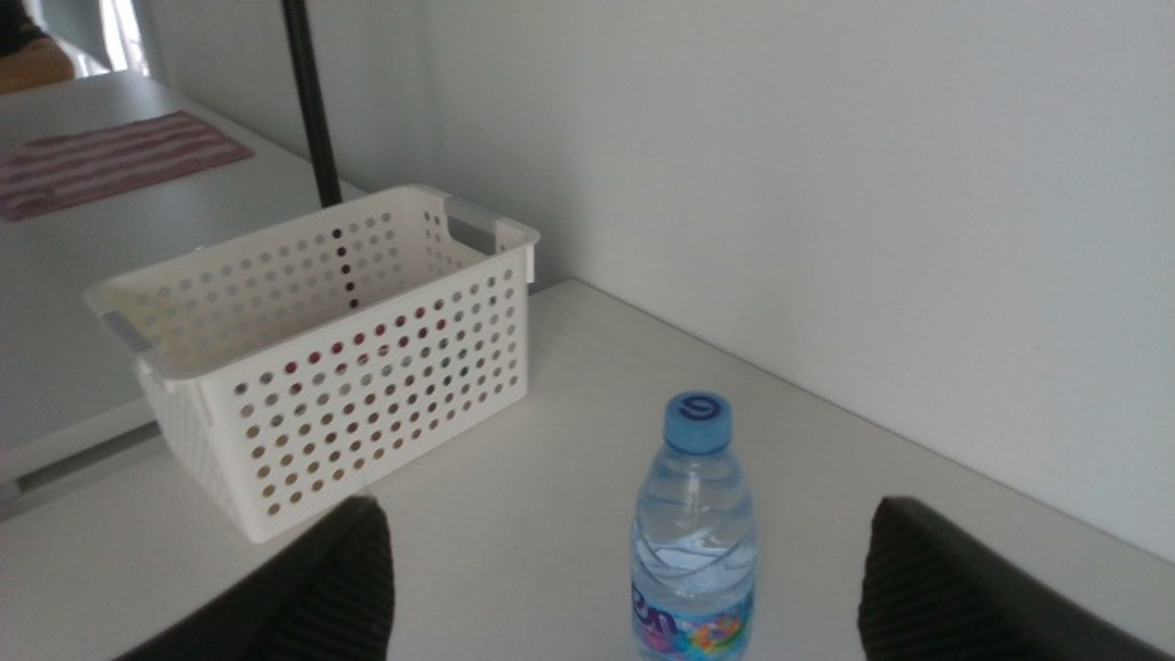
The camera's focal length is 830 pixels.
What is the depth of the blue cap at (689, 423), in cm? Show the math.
Real size ≈ 2.9 cm
Edge pixels: (665, 423), (731, 423)
Apparent size = 731 - 665 = 66 px
Distance = focal length · real size / apparent size = 830 · 2.9 / 66 = 36.5 cm
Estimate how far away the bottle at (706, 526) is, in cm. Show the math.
Real size ≈ 6.0 cm
Edge pixels: (632, 526), (753, 526)
Apparent size = 753 - 632 = 121 px
Distance = focal length · real size / apparent size = 830 · 6.0 / 121 = 41.2 cm
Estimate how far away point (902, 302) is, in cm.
56.8
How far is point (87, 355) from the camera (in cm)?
73.4
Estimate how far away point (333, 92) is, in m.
1.136
